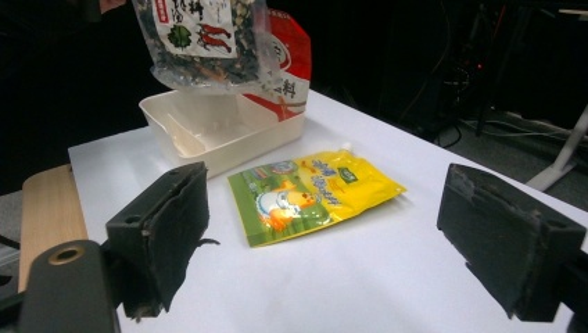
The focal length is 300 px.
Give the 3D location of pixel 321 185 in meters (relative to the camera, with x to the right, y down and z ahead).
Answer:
(0.036, 0.025, 0.393)

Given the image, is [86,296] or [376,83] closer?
[86,296]

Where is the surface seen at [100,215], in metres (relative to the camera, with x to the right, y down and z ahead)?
(-0.245, 0.064, 0.380)

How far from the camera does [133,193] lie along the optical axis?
0.415 metres

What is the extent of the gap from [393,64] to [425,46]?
0.164 m

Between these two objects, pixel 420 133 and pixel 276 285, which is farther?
pixel 420 133

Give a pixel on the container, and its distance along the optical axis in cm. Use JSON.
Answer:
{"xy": [208, 131], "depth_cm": 53.2}

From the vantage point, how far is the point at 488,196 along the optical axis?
0.074m

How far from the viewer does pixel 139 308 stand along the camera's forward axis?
0.067 meters

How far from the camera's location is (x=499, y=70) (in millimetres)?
1347

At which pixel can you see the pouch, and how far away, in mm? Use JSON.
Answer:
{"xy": [312, 193], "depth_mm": 375}

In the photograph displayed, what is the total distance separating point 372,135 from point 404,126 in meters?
1.270

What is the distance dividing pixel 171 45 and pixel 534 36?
1.985 metres

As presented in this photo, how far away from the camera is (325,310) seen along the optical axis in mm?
270

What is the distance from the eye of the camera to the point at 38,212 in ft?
1.356

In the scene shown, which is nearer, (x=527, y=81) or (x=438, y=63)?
(x=438, y=63)

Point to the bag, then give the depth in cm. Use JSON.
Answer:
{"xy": [208, 42], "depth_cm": 34.3}

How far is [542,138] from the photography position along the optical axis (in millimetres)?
1705

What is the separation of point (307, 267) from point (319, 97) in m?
0.450

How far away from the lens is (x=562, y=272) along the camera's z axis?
0.201 feet
